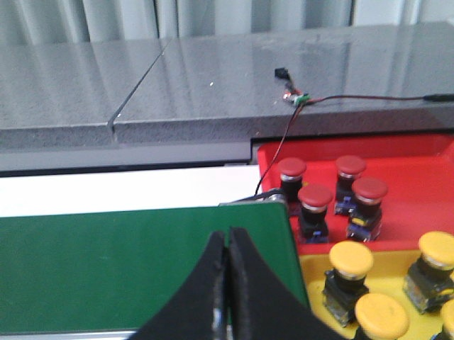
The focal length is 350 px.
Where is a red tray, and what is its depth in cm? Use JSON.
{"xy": [415, 163], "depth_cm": 57.2}
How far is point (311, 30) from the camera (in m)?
1.048
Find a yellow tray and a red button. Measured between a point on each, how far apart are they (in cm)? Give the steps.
Yellow tray: at (385, 278), depth ≈ 38.5 cm
Red button: at (316, 195), depth ≈ 39.3 cm
Gap across the image ≈ 11.6 cm
Depth gap = 39.3 - 38.5 = 0.8 cm
Total distance = √(gap across the image² + depth gap²) = √(11.6² + 0.8²) = 11.6 cm
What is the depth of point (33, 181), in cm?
60.7
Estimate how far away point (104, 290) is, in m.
0.311
